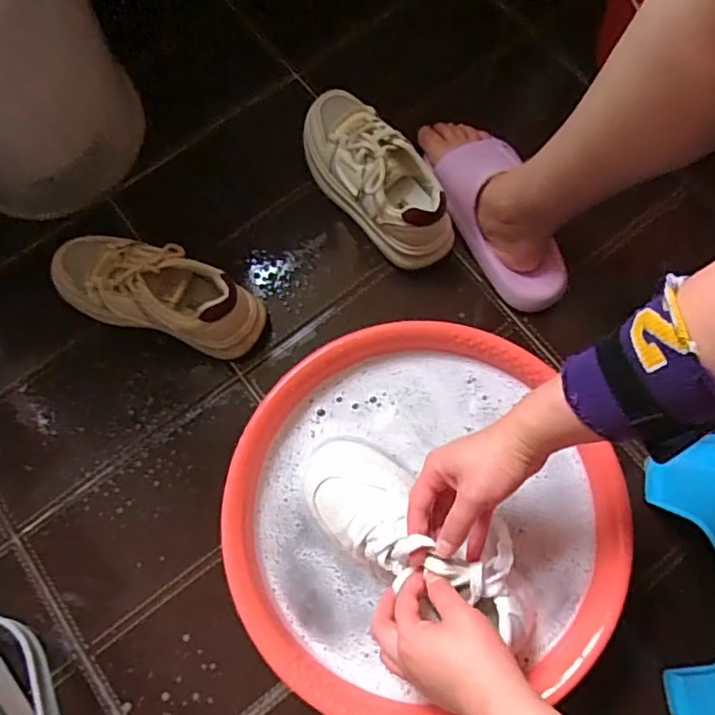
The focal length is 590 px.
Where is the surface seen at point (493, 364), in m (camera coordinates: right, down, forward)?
(0.135, 0.007, 0.585)

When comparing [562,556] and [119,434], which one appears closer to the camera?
[562,556]

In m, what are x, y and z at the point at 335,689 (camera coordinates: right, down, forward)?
(-0.019, 0.286, 0.504)

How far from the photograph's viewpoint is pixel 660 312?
358 millimetres

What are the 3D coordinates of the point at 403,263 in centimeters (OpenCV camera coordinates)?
(5.6, -11.4, 71.0)

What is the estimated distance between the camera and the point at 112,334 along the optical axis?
0.722 meters

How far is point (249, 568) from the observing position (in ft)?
1.719

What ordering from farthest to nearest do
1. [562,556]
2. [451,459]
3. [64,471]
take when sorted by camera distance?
[64,471]
[562,556]
[451,459]

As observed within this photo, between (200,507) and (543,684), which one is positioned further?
(200,507)

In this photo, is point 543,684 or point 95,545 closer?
point 543,684

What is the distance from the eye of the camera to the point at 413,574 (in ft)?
1.595

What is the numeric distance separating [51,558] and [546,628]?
518mm

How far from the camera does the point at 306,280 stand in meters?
0.736

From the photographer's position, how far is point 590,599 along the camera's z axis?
20.28 inches

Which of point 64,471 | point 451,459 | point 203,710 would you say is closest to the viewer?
point 451,459

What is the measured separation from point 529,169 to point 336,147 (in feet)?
0.774

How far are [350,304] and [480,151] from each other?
24.5 centimetres

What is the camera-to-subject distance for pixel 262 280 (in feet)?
2.386

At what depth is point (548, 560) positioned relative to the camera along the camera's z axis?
0.540 m

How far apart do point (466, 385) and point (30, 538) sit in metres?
0.504

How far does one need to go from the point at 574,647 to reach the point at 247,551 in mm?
298

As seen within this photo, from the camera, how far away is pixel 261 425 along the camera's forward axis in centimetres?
55.6

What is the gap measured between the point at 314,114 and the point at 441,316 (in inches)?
11.96
